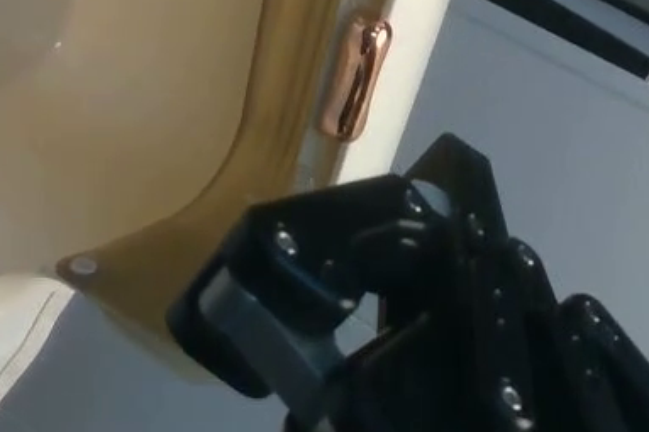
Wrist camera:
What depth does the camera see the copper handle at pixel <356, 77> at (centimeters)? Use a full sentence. The copper handle at pixel <356, 77> sits 33.0 centimeters from the camera.
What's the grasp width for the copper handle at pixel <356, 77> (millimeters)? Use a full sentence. A gripper closing on the copper handle at pixel <356, 77> needs an opening of about 14 millimeters.
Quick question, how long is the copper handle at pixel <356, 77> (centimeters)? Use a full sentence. The estimated length of the copper handle at pixel <356, 77> is 4.1 centimeters.
